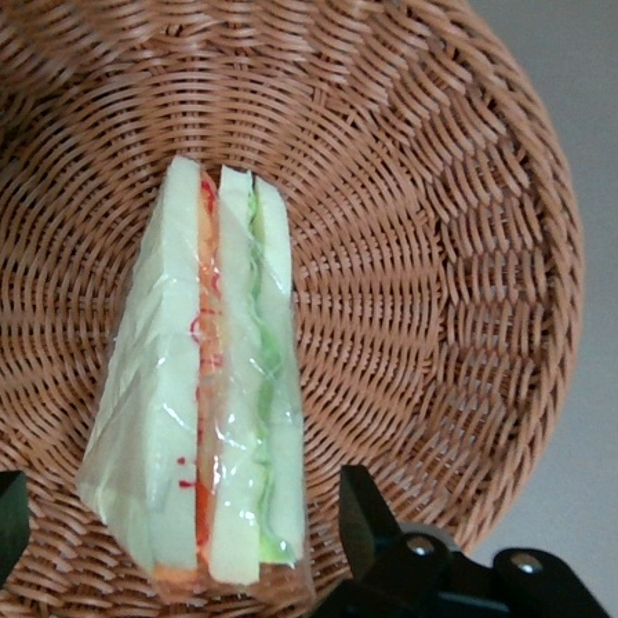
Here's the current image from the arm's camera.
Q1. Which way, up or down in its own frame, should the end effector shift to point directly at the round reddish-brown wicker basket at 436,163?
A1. Up.

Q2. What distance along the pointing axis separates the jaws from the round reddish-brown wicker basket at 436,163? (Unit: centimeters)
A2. Roughly 8.4 centimeters.

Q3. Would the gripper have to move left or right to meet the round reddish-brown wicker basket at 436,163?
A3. Right.

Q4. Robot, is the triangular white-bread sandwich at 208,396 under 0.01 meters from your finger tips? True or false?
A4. False.

